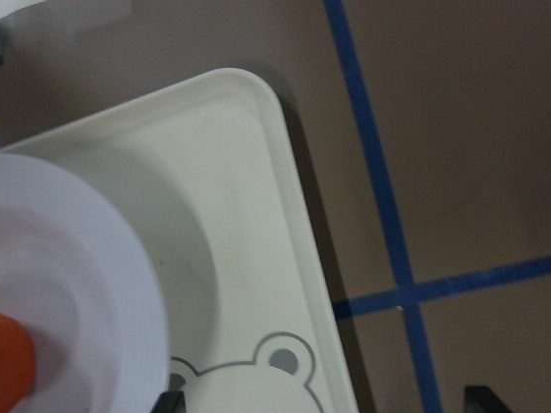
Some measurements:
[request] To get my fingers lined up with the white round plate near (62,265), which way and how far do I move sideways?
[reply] Left 0.153 metres.
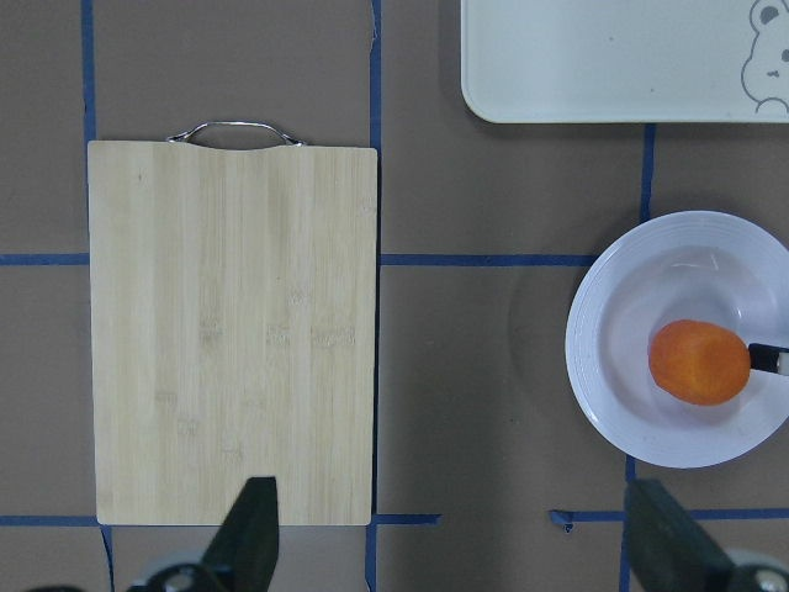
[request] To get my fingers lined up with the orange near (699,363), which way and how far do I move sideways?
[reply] Right 0.226 metres.
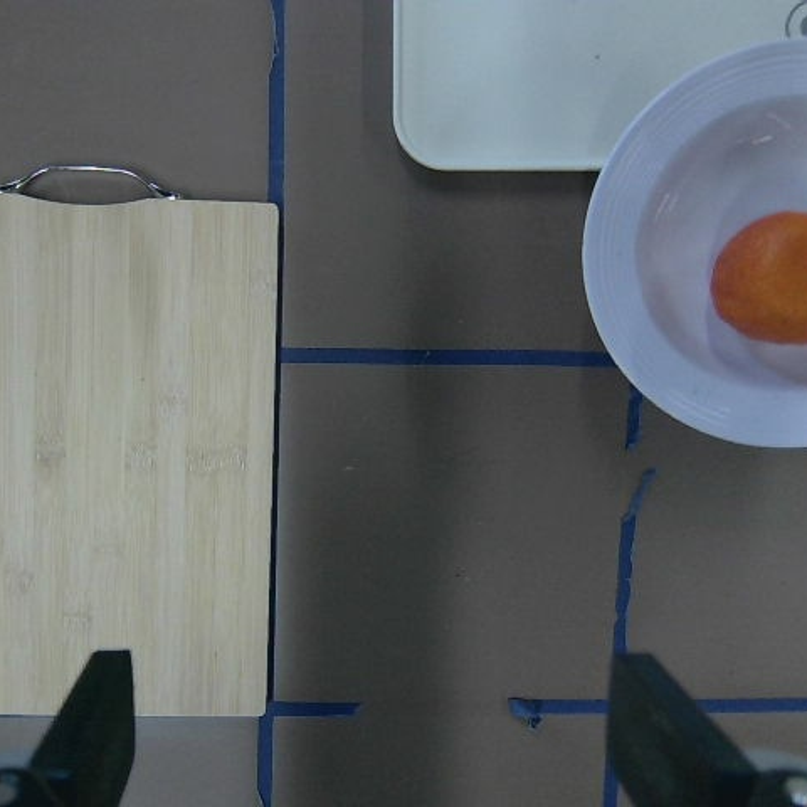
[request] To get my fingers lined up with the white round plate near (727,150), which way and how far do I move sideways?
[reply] Right 0.226 metres.
